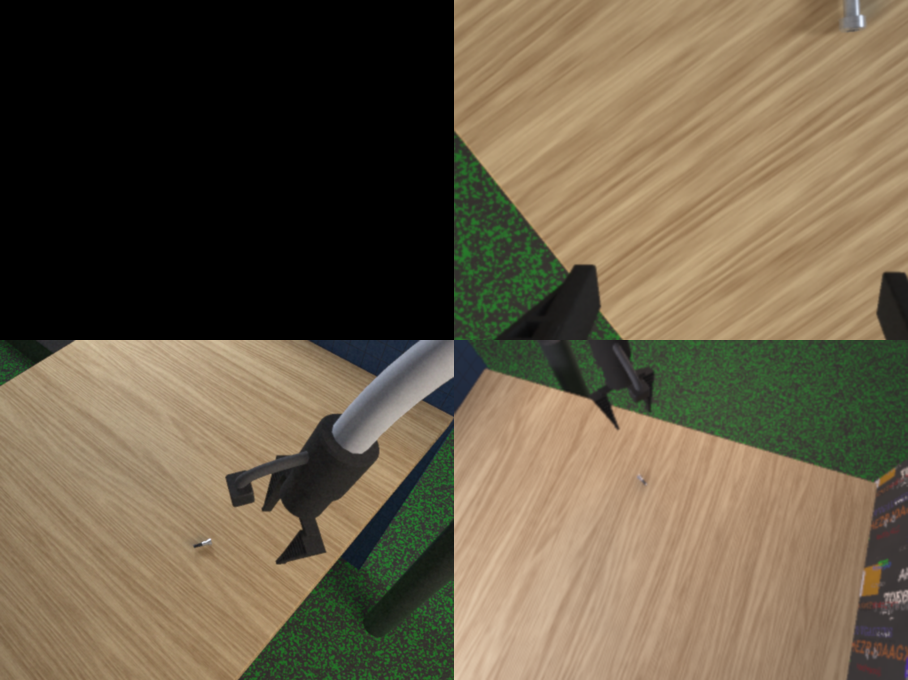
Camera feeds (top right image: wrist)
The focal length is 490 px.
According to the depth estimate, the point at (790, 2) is 22.5 cm from the camera.
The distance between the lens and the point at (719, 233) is 24.2 cm.
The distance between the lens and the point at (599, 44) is 23.6 cm.
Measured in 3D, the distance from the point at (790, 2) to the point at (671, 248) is 13.4 cm.
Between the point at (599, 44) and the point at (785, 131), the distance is 9.8 cm.
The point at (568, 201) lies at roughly 24.7 cm from the camera.
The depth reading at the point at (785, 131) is 23.3 cm.
